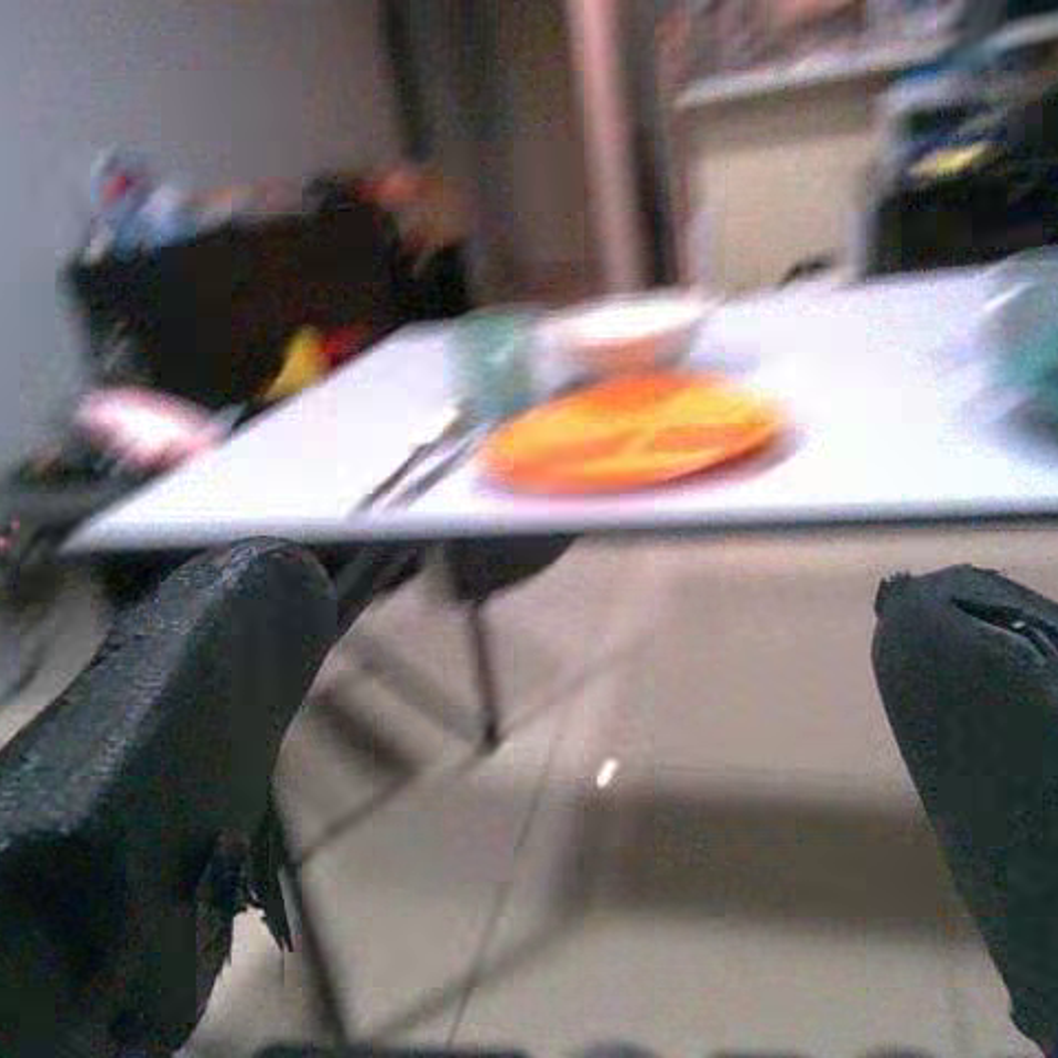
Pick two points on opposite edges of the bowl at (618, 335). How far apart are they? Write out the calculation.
Physical size: about 12.8 cm
Opposite edges: (552, 343), (701, 325)
Size in pixels = sqrt((701 - 552)^2 + (343 - 325)^2) = 150 px
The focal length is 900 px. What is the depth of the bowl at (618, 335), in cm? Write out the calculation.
Distance = focal length * physical size / size in pixels = 900 * 12.8 / 150 = 76.8 cm
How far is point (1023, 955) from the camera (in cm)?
7.5
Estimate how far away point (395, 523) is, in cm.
59.3
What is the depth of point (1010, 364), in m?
0.61
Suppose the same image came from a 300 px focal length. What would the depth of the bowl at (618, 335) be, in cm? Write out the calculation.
Distance = focal length * physical size / size in pixels = 300 * 12.8 / 150 = 25.6 cm
